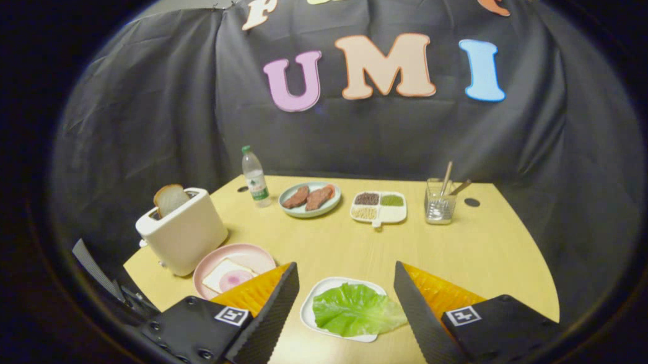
Question: How far does the green lettuce leaf at column 354, row 309 sit from the pink plate at column 245, row 253? Answer in a sentence.
Answer: Between the pink plate at column 245, row 253 and the green lettuce leaf at column 354, row 309, the distance is 29.4 cm.

Question: From the camera's point of view, is the pink plate at column 245, row 253 more than 27 cm away? (Y/N)
Answer: Y

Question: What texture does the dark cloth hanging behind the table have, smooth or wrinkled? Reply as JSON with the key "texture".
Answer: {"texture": "wrinkled"}

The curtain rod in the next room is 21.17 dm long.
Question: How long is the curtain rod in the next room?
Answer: 21.17 dm

Question: depth from camera for the white tray at column 315, row 299
Answer in a sentence.
Answer: The estimated depth of the white tray at column 315, row 299 from the camera is 31.2 cm.

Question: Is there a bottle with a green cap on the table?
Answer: Yes, there is.

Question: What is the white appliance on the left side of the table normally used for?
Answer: Toasting bread

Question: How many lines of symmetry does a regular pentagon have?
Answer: A regular pentagon has five lines of symmetry.

